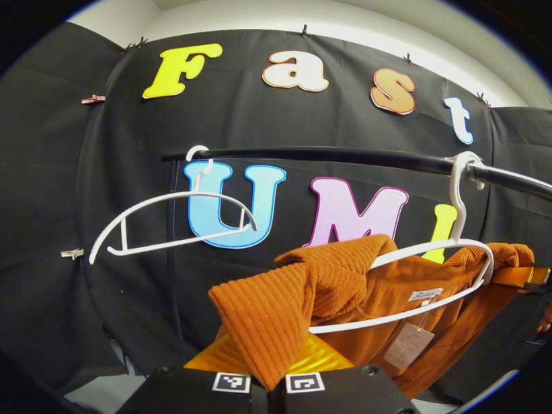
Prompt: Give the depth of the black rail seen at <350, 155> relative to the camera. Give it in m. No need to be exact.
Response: Depth: 0.21 meters.

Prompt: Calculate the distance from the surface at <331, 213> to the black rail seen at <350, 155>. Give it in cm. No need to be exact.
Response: Just about 47 centimeters.

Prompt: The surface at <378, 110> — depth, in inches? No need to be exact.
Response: The depth is 27 inches.

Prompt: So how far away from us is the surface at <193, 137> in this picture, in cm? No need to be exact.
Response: The camera is 66 centimeters from the surface at <193, 137>.

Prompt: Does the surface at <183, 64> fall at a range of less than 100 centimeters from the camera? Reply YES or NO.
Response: YES

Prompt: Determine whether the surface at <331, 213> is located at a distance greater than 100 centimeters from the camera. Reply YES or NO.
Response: NO

